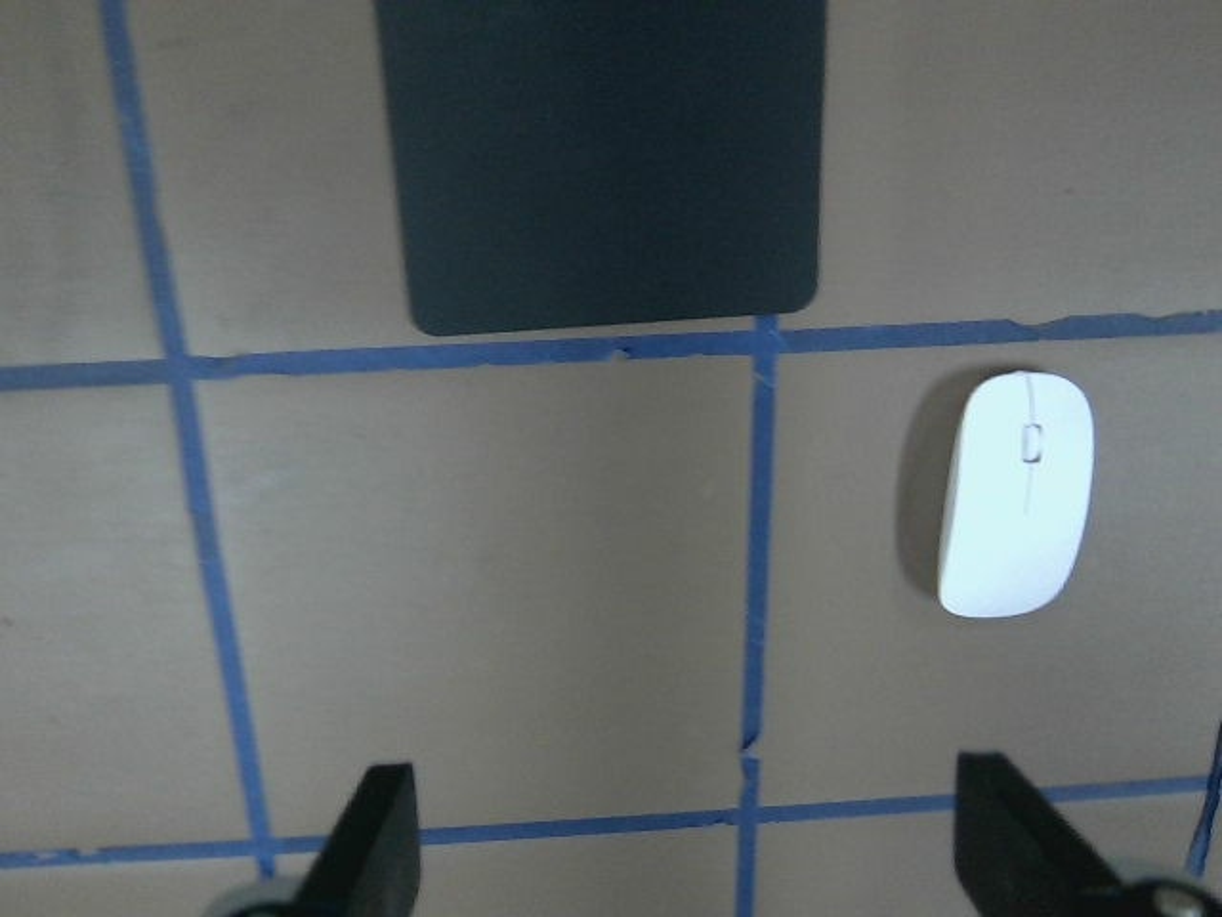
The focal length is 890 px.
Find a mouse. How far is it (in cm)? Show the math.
Pixel: (1024, 444)
Opposite edges: (1001, 616), (1035, 373)
Span in pixels = sqrt((1035 - 1001)^2 + (616 - 373)^2) = 245 px
Physical span: about 10.8 cm
Depth = focal length * physical span / span in pixels = 890 * 10.8 / 245 = 39.2 cm
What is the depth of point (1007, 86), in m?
0.340
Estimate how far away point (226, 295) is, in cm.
34.9
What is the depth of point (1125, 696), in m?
0.435
